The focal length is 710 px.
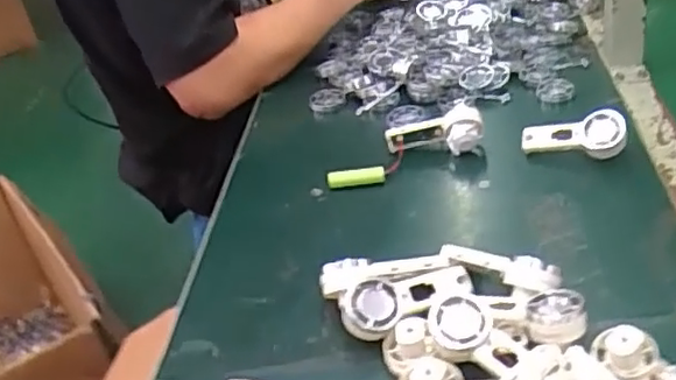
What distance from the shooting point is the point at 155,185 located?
110.0 centimetres

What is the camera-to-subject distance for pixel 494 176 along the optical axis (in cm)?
63.8

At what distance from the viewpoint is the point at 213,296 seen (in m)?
0.567

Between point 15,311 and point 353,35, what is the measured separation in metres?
1.008

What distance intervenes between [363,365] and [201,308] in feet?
0.459

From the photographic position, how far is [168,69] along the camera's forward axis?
774mm

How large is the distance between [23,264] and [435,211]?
1098 millimetres

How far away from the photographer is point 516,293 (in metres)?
0.488

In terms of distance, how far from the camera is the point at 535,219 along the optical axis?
0.572m

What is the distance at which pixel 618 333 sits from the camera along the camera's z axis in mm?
435

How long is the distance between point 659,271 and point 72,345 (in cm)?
89.9

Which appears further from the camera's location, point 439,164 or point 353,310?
point 439,164

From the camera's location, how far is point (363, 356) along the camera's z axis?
19.60 inches

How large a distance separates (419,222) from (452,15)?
1.201 ft

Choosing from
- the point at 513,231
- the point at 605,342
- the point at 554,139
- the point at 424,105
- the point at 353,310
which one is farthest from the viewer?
the point at 424,105

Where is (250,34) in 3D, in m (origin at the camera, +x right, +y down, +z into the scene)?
(-0.093, -0.168, 0.778)

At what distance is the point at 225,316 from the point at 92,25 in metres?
0.487

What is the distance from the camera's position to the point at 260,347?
521 millimetres

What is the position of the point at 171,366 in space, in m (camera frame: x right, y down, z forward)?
(-0.112, 0.120, 0.523)

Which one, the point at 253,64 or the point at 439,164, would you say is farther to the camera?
the point at 253,64

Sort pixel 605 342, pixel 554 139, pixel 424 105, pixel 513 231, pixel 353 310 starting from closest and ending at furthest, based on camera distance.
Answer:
1. pixel 605 342
2. pixel 353 310
3. pixel 513 231
4. pixel 554 139
5. pixel 424 105

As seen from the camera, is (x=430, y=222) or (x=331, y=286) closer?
(x=331, y=286)

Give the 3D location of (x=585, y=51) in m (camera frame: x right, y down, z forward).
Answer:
(0.291, -0.162, 0.800)
